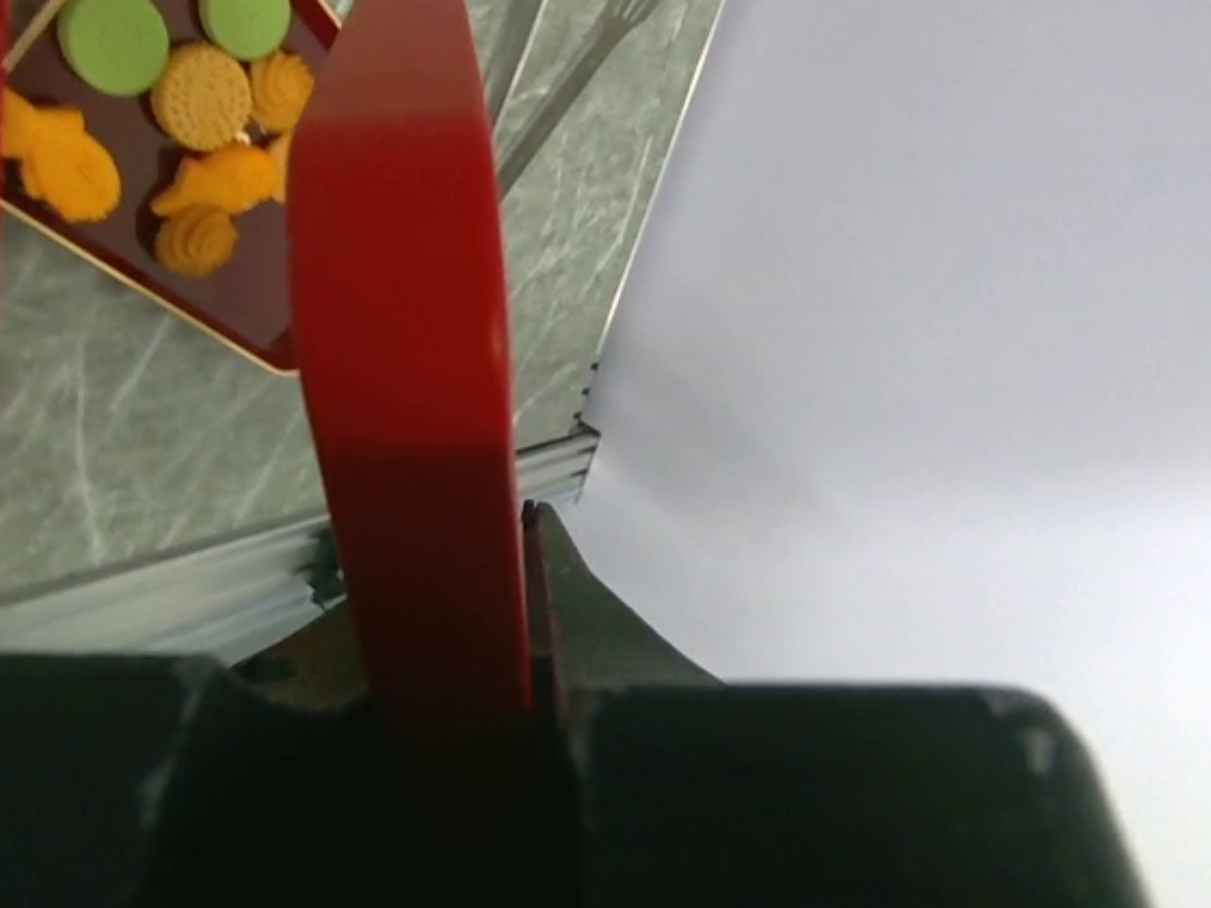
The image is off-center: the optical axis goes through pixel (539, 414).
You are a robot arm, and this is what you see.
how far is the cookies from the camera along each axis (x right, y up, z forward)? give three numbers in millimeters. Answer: (-158, 148, 392)
